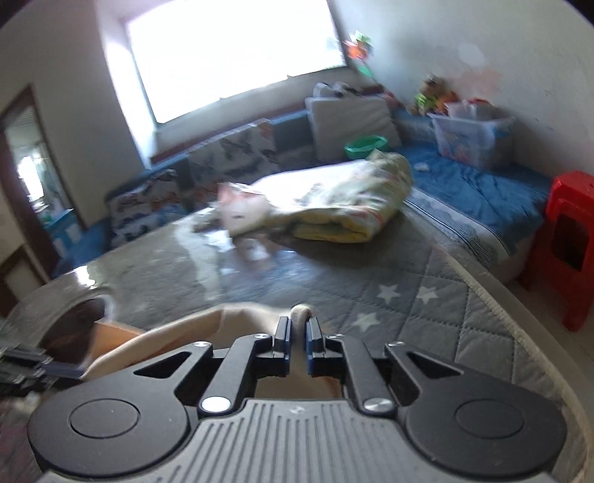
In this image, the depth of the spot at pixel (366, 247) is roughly 318 mm.
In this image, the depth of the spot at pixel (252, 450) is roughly 42 mm.
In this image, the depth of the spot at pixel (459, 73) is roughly 1123 mm.
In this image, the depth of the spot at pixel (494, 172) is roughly 988 mm.
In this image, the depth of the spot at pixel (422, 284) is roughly 244 mm.
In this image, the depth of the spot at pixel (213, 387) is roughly 63 mm.
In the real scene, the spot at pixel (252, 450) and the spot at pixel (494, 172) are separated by 1384 mm, point to point.
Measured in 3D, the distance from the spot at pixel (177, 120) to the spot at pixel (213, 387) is 2752 mm.
